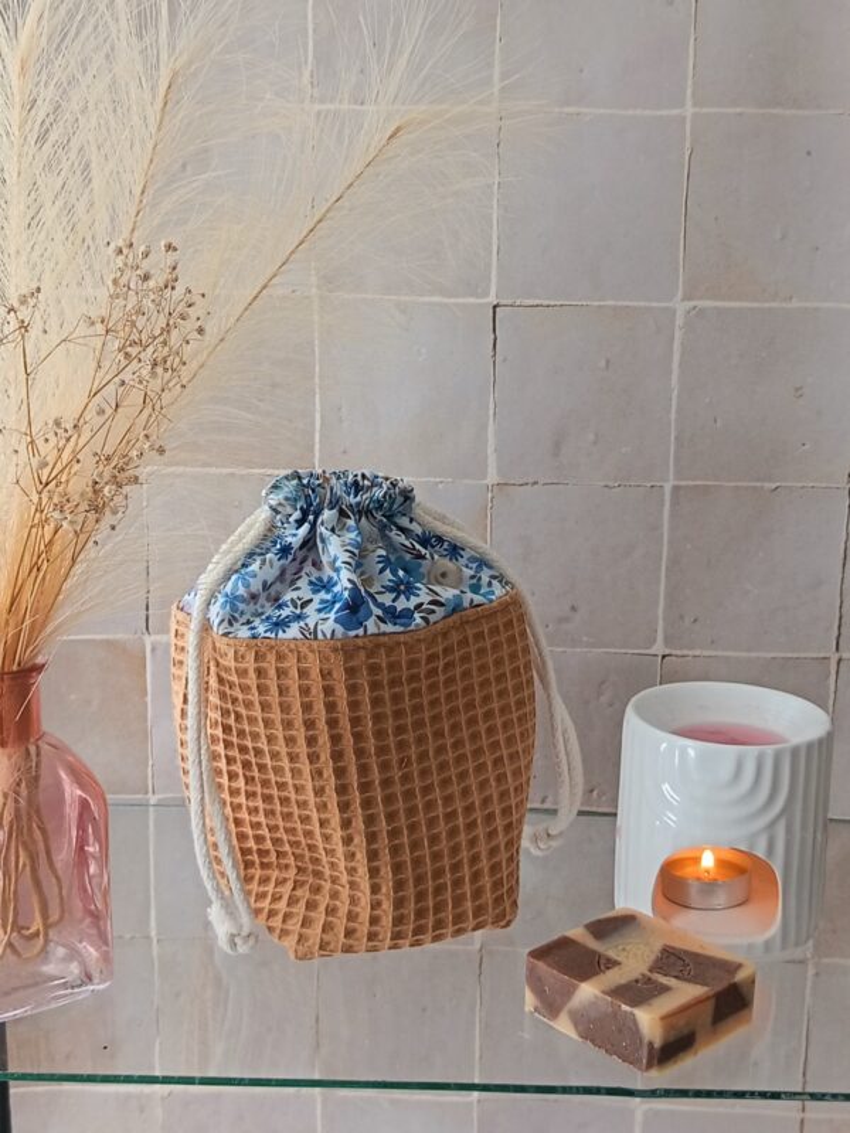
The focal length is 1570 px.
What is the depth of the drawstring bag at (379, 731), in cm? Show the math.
Endpoints: (418, 507), (415, 946)
Physical size: about 20.0 cm
Apparent size = sqrt((418 - 415)^2 + (946 - 507)^2) = 439 px
Depth = focal length * physical size / apparent size = 1570 * 20.0 / 439 = 71.5 cm
